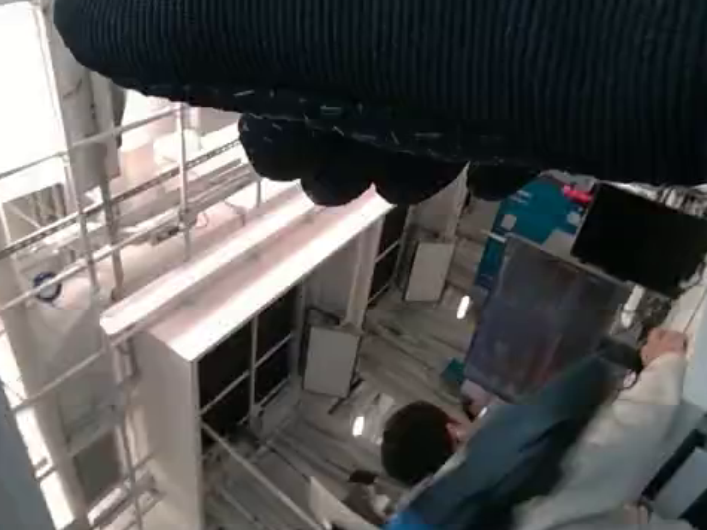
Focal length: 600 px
In camera coordinates, the spot at pixel <591, 137> has a depth of 6.1 centimeters.
The camera depth at the spot at pixel <413, 12> is 6.2 centimeters.
The distance between the camera and the spot at pixel <307, 29> comes out to 6.7 centimeters.
The estimated depth of the spot at pixel <478, 101> from the camera is 6.4 centimeters.
